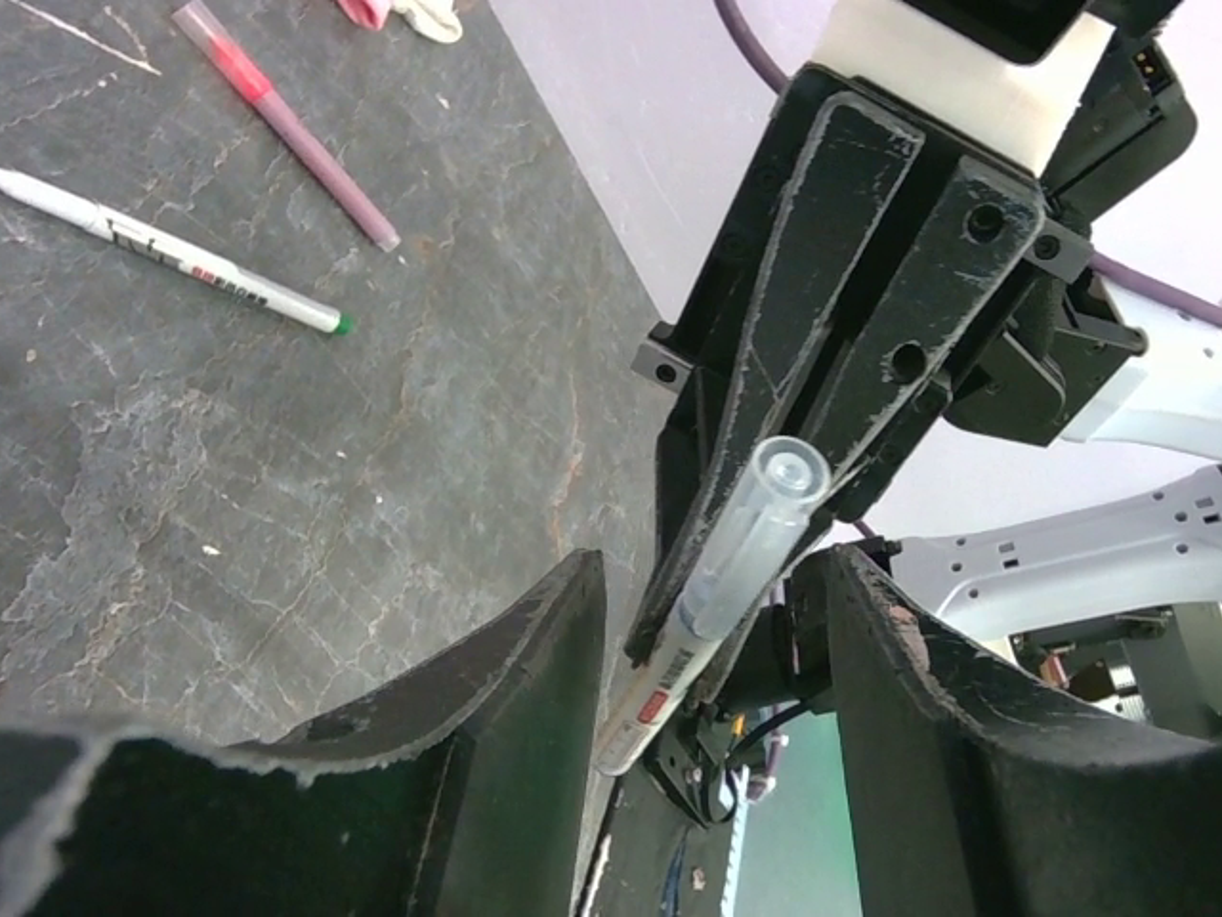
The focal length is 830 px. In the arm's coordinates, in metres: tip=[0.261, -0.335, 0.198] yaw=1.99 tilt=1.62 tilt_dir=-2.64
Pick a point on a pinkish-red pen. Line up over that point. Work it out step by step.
Pinkish-red pen: at (365, 220)
Spot straight below the gripper: (94, 788)
Offset right in the image ≈ -0.018 m, after correcting for the viewing angle (in raw pixels, the point is right of the landing spot)
Offset up in the image ≈ 0.257 m
Image right, in the arm's axes = (cos(yaw), sin(yaw)) = (cos(1.99), sin(1.99)) = (-0.407, 0.913)
Image up, in the arm's axes = (-sin(yaw), cos(yaw)) = (-0.913, -0.407)
Move = offset right × image right + offset up × image up = -0.018 × (-0.407, 0.913) + 0.257 × (-0.913, -0.407) = (-0.227, -0.121) m
Target = tip + move = (0.261, -0.335) + (-0.227, -0.121) = (0.034, -0.456) m
Distance to move = √((-0.227)² + (-0.121)²) = 0.257 m
Lined up before the move (within 0.02 m)? 0.257 ≥ 0.02, so no
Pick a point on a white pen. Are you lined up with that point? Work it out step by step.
White pen: at (107, 224)
Spot straight below the gripper: (94, 788)
Offset right in the image ≈ -0.086 m
Offset up in the image ≈ 0.149 m
Image right, in the arm's axes = (cos(yaw), sin(yaw)) = (cos(1.99), sin(1.99)) = (-0.407, 0.913)
Image up, in the arm's axes = (-sin(yaw), cos(yaw)) = (-0.913, -0.407)
Move = offset right × image right + offset up × image up = -0.086 × (-0.407, 0.913) + 0.149 × (-0.913, -0.407) = (-0.101, -0.139) m
Target = tip + move = (0.261, -0.335) + (-0.101, -0.139) = (0.160, -0.474) m
Distance to move = √((-0.101)² + (-0.139)²) = 0.172 m
Lined up (within 0.02 m)? 0.172 ≥ 0.02, so no
